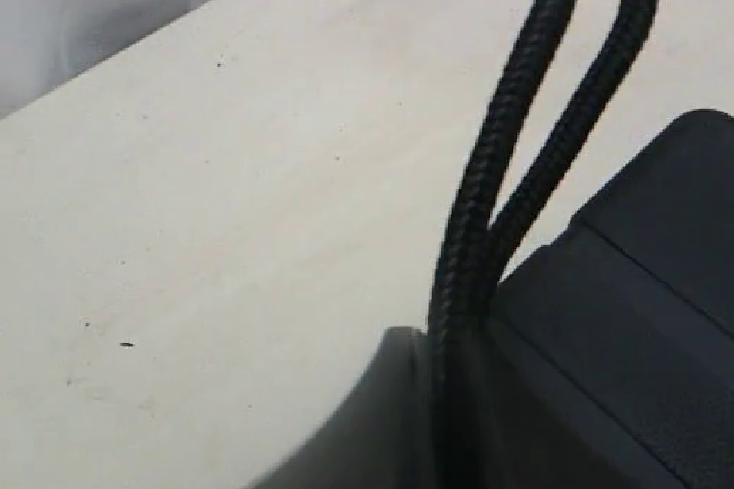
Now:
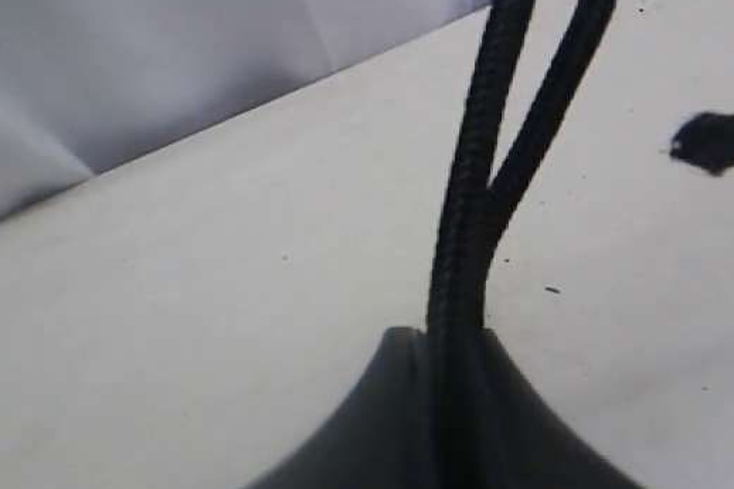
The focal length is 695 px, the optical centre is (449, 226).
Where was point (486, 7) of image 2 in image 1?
[84, 73]
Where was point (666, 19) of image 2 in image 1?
[247, 69]
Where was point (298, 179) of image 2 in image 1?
out of view
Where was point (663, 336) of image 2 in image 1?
[223, 367]
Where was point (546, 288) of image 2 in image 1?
[121, 343]
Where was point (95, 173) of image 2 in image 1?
out of view
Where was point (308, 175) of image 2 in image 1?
out of view
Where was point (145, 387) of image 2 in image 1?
out of view
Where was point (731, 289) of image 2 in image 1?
[281, 313]
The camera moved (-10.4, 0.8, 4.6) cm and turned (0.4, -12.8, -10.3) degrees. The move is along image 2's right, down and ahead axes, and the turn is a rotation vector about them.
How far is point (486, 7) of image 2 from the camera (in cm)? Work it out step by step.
In image 1: (84, 73)
Lens distortion: small
Corrected for the turn = (84, 73) rotated by (-0.4, 12.8, 10.3) degrees = (293, 46)
Disparity in x = 293 - 486 = -193 px
Pixels from centre = 293 - 449 = -156 px
Depth = (focal length · move right - pixels from centre · move ahead) / disparity = (695 · (-10.4) - (-156) · 4.6) / (-193) = (-7228 - (-717.6)) / (-193) = -6510.4 / (-193) = 33.7 cm
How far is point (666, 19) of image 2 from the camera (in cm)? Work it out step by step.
In image 1: (247, 69)
Lens distortion: small
Corrected for the turn = (247, 69) rotated by (-0.4, 12.8, 10.3) degrees = (436, 61)
Disparity in x = 436 - 666 = -230 px
Pixels from centre = 436 - 449 = -13 px
Depth = (focal length · move right - pixels from centre · move ahead) / disparity = (695 · (-10.4) - (-13) · 4.6) / (-230) = (-7228 - (-59.8)) / (-230) = -7168.2 / (-230) = 31.2 cm
